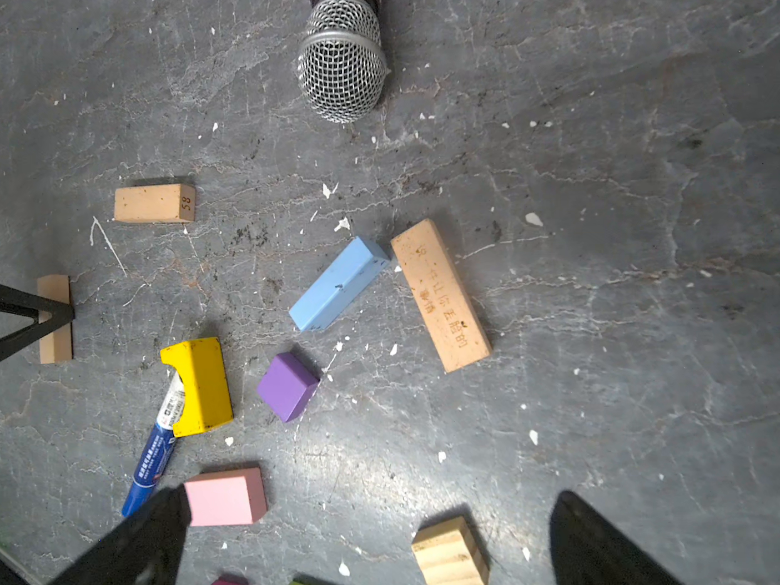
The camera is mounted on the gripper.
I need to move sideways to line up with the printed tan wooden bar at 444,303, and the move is 4.2 cm right.
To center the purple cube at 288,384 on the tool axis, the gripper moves 4.8 cm left and 6.5 cm down.
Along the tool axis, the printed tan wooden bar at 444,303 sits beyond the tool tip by 11.1 cm.
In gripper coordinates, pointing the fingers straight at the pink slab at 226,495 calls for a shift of 9.5 cm left and 14.0 cm down.
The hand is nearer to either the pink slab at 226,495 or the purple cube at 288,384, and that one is the purple cube.
